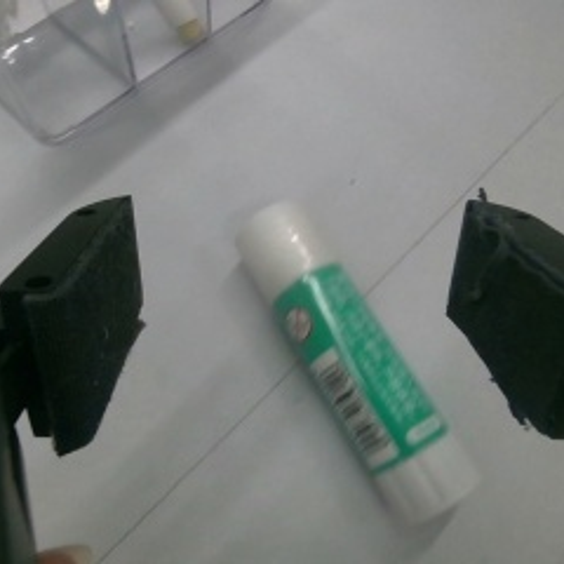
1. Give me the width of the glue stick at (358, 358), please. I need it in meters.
About 0.025 m
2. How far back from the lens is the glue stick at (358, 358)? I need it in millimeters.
About 139 mm
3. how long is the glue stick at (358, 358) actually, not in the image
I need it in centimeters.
About 9.7 cm
